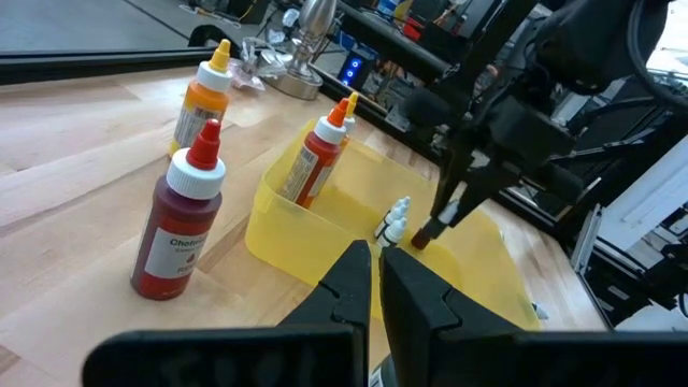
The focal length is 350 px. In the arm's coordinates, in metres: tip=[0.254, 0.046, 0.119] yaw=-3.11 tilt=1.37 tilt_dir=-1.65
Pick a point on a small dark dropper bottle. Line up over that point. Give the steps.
Small dark dropper bottle: pixel (423, 237)
Going straight down, the gripper lands: below the picture
Offset right in the picture: about 0.151 m
Offset up in the picture: about 0.229 m
Picture right, in the arm's axes = (cos(yaw), sin(yaw)) = (cos(-3.11), sin(-3.11)) = (-1.000, -0.032)
Picture up, in the arm's axes = (-sin(yaw), cos(yaw)) = (0.032, -1.000)
Move = offset right * picture right + offset up * picture up = 0.151 * (-1.000, -0.032) + 0.229 * (0.032, -1.000) = (-0.144, -0.234) m
Target = tip + move = (0.254, 0.046) + (-0.144, -0.234) = (0.110, -0.188) m
Length of the move = sqrt((-0.144)^2 + (-0.234)^2) = 0.275 m
Lined up before the move (within 0.02 m)? 0.275 >= 0.02, so no
